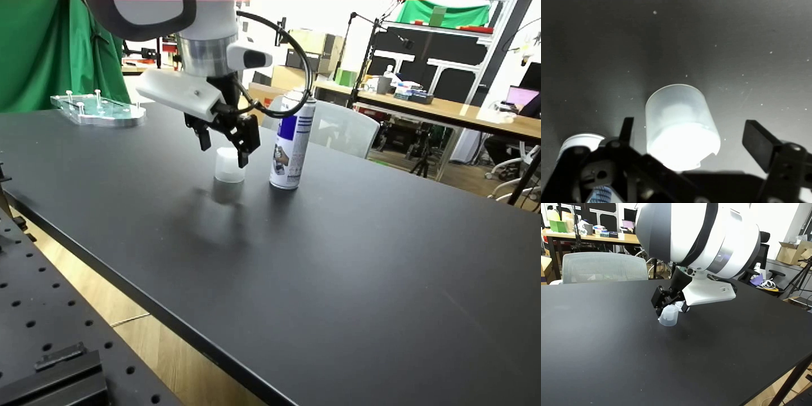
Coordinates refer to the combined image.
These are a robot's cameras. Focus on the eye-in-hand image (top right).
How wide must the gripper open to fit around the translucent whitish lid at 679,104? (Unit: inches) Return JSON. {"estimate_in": 2}
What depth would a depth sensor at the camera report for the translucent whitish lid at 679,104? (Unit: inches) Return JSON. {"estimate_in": 7}
